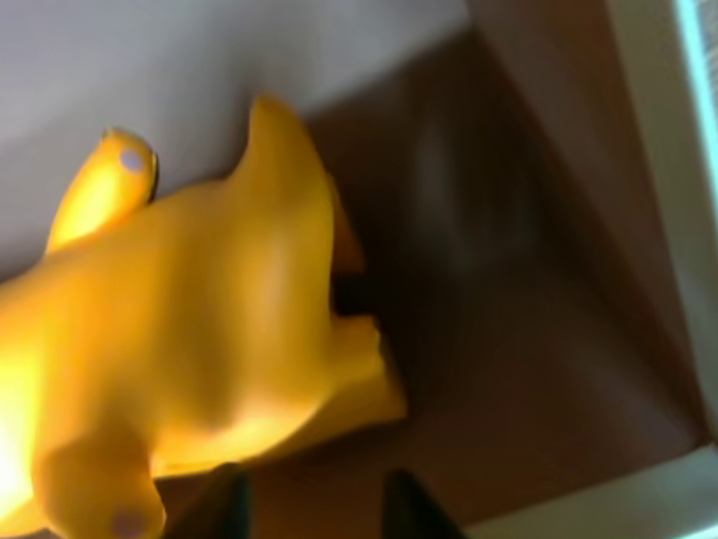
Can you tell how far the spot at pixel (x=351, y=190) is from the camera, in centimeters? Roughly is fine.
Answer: 16 centimeters
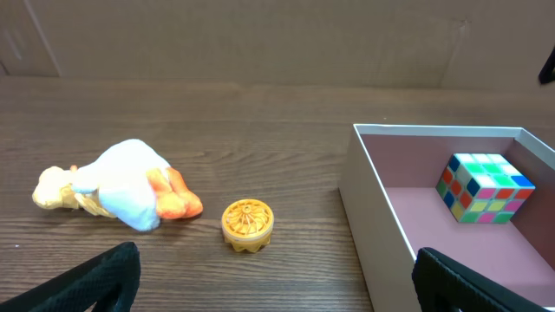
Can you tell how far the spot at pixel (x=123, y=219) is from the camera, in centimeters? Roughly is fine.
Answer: 27 centimeters
